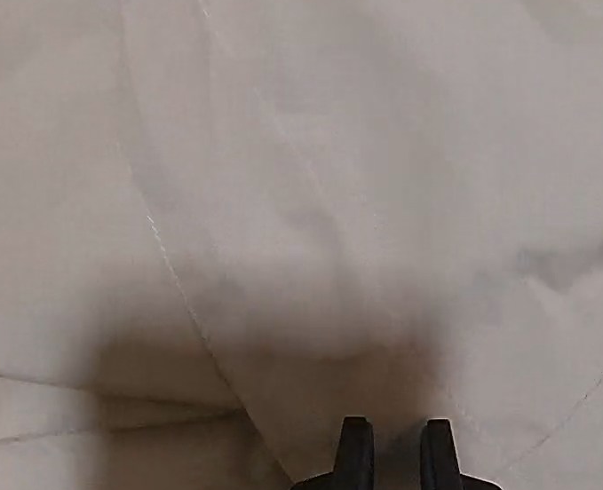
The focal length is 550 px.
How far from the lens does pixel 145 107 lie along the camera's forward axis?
0.136 metres

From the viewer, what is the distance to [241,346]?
12.4 centimetres

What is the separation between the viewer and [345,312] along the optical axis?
0.405ft

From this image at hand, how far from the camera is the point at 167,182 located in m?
0.133

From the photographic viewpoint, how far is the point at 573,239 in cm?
13.2

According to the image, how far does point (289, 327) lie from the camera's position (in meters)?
0.124

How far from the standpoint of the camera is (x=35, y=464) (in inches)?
4.63
